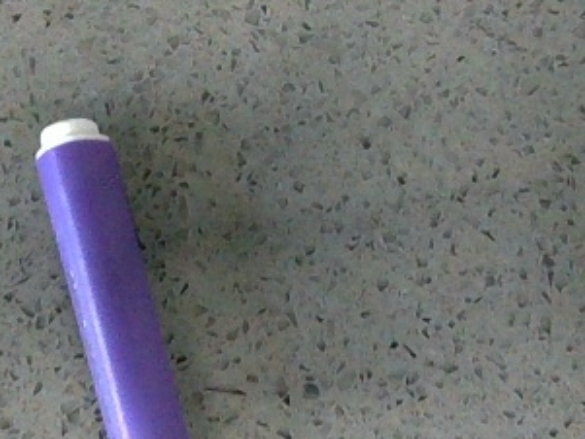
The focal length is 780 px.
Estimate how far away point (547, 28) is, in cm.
17.1
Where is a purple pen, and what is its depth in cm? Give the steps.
Pixel: (76, 162)
Edge pixels: (107, 437), (182, 417)
Apparent size = √((182 − 107)² + (437 − 417)²) = 78 px
Actual size ≈ 1.5 cm
Depth = focal length × actual size / apparent size = 780 × 1.5 / 78 = 15.0 cm
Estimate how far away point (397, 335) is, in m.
0.16
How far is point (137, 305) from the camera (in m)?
0.15
